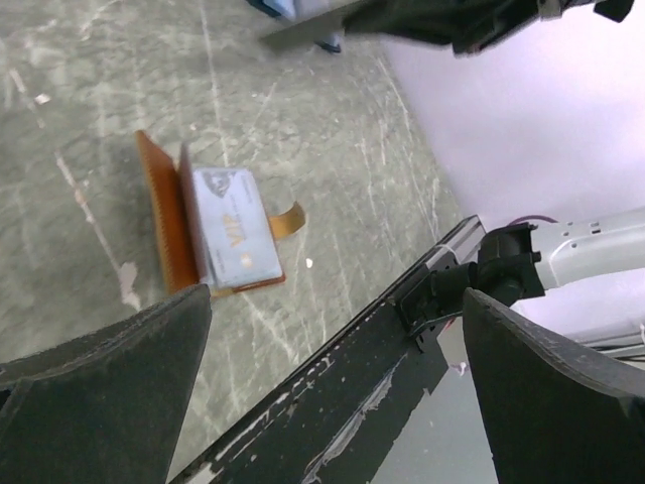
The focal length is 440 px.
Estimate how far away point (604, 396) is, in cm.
6.5
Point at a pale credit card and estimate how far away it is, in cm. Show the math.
Location: (242, 259)
Edges: (218, 169), (244, 285)
Size in pixels = sqrt((244 - 218)**2 + (285 - 169)**2) = 119 px
True size ~ 9.6 cm
Distance from the camera = focal length * true size / size in pixels = 440 * 9.6 / 119 = 35.5 cm
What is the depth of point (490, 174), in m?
0.79
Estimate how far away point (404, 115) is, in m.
0.72
